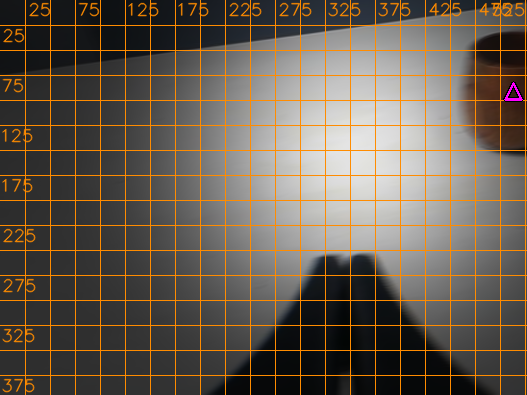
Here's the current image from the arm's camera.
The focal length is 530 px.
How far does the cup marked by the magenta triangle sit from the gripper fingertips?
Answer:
The Euclidean distance from the gripper fingertips to the cup marked by the magenta triangle is 33.3 centimeters.
